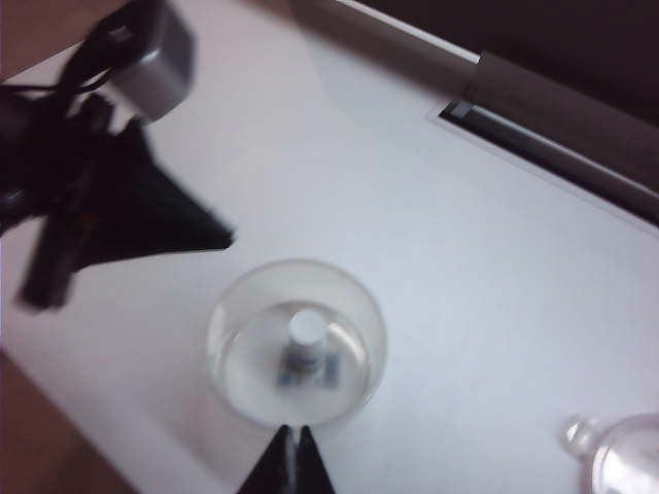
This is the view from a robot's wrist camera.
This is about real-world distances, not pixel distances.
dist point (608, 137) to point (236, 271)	0.495 m.
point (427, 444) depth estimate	0.412 m.
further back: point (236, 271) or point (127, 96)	Point (236, 271).
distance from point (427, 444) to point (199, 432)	0.201 m.
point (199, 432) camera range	0.413 m.
